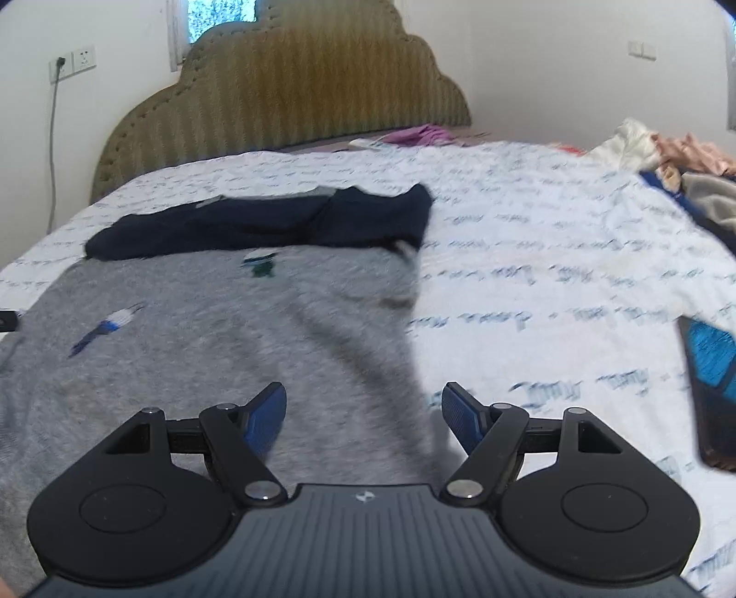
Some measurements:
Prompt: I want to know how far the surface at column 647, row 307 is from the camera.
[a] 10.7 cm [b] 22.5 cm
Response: [b] 22.5 cm

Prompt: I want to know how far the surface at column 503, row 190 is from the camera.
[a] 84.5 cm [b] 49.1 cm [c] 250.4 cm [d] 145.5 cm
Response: [b] 49.1 cm

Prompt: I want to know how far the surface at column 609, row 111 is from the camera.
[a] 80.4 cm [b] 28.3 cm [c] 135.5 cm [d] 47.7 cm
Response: [c] 135.5 cm

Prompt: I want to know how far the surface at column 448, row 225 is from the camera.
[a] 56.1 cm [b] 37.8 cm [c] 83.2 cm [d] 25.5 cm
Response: [b] 37.8 cm

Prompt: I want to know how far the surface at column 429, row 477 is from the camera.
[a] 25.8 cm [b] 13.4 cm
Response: [b] 13.4 cm

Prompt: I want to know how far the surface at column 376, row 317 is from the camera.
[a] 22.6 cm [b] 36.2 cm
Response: [a] 22.6 cm

